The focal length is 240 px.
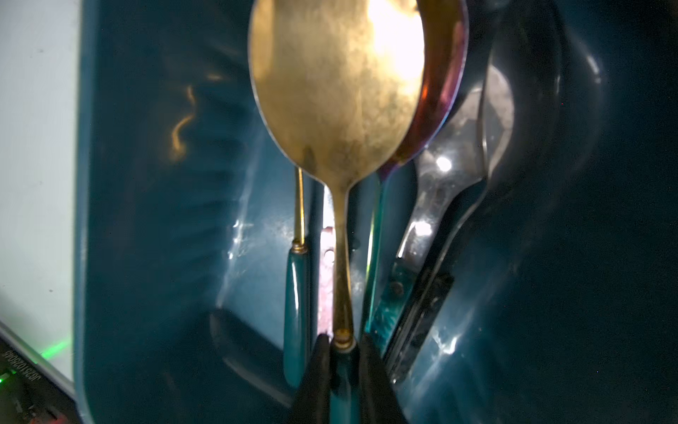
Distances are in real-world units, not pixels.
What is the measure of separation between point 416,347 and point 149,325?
5.05 inches

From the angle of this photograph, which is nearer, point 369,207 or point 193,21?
point 193,21

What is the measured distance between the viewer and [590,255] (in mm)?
75

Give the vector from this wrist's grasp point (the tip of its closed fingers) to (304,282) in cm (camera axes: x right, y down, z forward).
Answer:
(-1.8, -1.6, 2.9)

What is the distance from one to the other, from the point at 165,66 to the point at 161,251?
71 mm

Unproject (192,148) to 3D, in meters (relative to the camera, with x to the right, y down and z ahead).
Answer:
(-0.062, -0.025, 0.100)

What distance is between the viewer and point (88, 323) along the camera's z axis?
0.293 ft

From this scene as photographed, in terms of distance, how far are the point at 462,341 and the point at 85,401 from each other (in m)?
0.162

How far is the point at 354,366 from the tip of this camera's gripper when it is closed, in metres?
0.017

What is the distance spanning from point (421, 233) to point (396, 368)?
6.6cm

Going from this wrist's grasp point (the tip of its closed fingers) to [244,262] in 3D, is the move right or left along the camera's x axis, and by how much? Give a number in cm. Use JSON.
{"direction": "left", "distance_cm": 5.6}

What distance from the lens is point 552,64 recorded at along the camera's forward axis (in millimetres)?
81

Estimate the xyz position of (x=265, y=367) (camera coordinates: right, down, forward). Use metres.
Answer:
(-0.044, 0.087, 0.142)

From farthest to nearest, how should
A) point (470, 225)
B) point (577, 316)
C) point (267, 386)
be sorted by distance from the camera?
point (267, 386), point (470, 225), point (577, 316)

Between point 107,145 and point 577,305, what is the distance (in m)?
0.155

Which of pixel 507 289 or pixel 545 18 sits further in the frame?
pixel 507 289

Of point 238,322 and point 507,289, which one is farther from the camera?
point 238,322

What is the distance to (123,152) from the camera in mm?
80

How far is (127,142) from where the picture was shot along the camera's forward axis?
3.13 inches

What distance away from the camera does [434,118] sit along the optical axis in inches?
3.19

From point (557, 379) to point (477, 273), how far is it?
0.041 metres

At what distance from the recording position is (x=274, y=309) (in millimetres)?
141

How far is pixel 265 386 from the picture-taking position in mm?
138

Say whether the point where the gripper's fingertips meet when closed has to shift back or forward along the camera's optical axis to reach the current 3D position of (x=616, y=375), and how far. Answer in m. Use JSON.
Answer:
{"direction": "back", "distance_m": 0.036}

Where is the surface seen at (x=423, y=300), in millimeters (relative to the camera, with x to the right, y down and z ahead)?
(38, 37, 106)

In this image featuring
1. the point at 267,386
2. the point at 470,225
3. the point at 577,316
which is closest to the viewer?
the point at 577,316

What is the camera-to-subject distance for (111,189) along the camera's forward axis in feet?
0.265
